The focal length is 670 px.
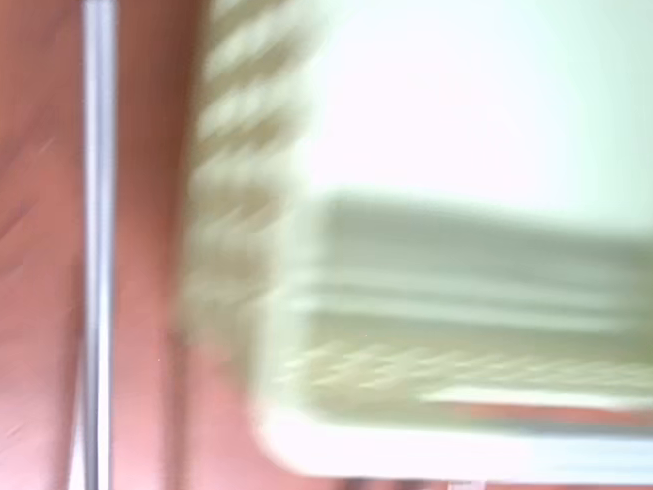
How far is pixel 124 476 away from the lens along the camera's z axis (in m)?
0.213

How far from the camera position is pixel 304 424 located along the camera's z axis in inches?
5.91

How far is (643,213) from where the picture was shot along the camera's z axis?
0.307 m

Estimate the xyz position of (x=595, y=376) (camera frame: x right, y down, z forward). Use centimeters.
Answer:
(9.1, 4.7, 28.1)

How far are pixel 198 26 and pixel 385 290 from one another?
4.18 inches

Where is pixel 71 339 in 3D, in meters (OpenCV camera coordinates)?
(-0.079, 0.028, 0.199)

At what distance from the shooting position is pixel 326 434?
0.153 metres

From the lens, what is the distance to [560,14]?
276mm

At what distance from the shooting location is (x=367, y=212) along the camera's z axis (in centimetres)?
24.6

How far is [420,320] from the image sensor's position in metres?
0.263

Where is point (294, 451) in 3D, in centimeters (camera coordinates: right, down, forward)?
(-0.7, 4.3, 14.9)

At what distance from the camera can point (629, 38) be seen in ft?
0.959

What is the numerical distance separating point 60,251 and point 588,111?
0.639 ft

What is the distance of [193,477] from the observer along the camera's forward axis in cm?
22.6
